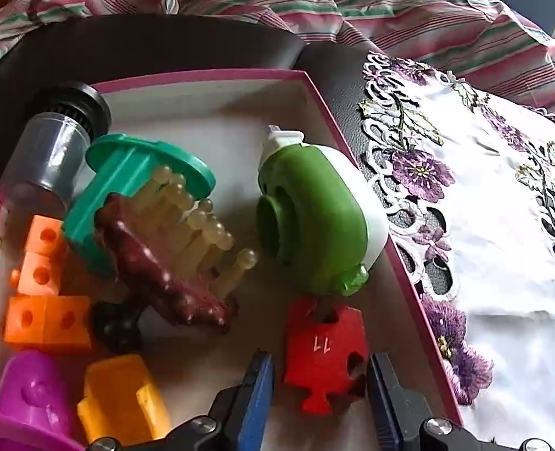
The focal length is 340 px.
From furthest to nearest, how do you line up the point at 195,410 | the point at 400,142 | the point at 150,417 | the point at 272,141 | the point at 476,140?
the point at 476,140 > the point at 400,142 > the point at 272,141 > the point at 195,410 > the point at 150,417

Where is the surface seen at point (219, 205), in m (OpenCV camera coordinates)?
(-0.031, -0.011, 0.176)

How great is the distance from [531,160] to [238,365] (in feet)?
1.226

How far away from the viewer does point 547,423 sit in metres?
0.122

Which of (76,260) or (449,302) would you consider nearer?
(76,260)

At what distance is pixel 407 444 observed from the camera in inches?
2.42

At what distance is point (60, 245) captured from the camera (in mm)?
129

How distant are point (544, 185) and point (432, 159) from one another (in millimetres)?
163

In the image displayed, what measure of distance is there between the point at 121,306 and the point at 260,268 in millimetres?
66

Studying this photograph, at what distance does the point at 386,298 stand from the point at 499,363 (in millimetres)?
85

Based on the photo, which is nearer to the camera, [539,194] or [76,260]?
[76,260]

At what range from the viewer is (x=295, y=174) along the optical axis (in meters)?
0.130

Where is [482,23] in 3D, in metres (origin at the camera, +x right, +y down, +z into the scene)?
(0.349, -0.388, 0.449)

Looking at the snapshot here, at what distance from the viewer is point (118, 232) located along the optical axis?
9.3 centimetres

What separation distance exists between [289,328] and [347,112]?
0.630 feet

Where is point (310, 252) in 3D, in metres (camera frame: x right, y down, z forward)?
(0.012, 0.010, 0.121)

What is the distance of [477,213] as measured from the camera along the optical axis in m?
0.217

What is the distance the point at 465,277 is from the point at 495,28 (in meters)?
0.540

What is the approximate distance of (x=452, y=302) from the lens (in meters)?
0.163

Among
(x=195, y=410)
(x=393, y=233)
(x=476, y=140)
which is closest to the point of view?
(x=195, y=410)

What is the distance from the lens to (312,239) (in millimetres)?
119

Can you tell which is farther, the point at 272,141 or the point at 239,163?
the point at 239,163

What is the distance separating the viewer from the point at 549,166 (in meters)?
0.306
